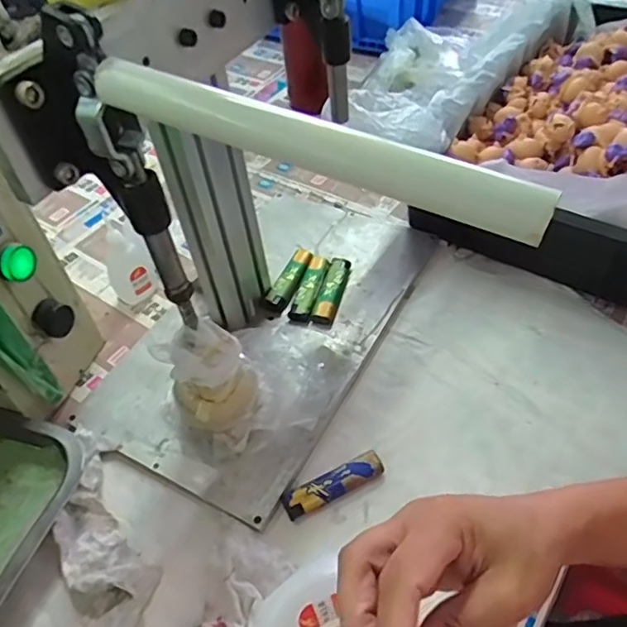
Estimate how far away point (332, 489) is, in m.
0.419
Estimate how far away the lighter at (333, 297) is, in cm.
54.9
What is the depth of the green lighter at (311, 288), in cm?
55.5
